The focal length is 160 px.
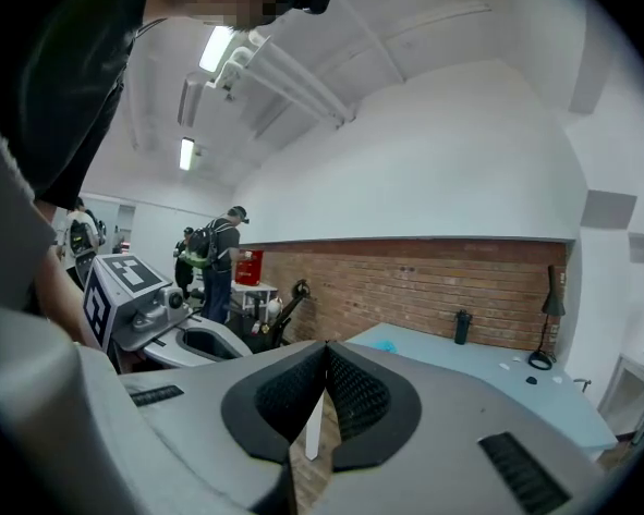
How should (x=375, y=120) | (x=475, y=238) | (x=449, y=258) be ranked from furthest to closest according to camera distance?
(x=375, y=120) > (x=449, y=258) > (x=475, y=238)

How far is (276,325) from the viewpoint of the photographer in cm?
131.2

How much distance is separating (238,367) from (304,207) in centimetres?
182.7

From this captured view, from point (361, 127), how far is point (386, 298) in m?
1.611

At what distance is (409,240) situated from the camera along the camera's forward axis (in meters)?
1.114

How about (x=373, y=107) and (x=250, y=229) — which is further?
(x=250, y=229)

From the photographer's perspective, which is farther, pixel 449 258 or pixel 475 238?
pixel 449 258

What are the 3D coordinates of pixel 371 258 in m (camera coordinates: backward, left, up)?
(-1.320, -0.404, -0.009)

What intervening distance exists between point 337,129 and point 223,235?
67.62 inches

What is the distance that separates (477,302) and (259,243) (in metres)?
2.661

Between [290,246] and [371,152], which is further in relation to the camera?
[290,246]

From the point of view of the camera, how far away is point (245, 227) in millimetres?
2953

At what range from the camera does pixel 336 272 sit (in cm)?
155.4

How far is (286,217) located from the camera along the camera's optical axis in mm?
2012

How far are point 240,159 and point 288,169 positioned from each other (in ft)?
4.621

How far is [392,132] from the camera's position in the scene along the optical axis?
44.14 inches

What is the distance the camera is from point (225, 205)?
365.0 cm

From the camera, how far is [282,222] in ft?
6.731

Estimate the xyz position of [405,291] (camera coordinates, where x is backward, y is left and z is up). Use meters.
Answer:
(-1.093, -0.604, -0.245)

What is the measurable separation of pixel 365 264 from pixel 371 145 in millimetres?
1060

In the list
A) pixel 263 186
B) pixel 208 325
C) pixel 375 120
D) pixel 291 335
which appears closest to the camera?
pixel 208 325

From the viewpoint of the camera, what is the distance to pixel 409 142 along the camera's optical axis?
3.359 feet

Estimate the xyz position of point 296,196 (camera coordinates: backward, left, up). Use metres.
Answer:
(-1.911, 0.305, 0.736)
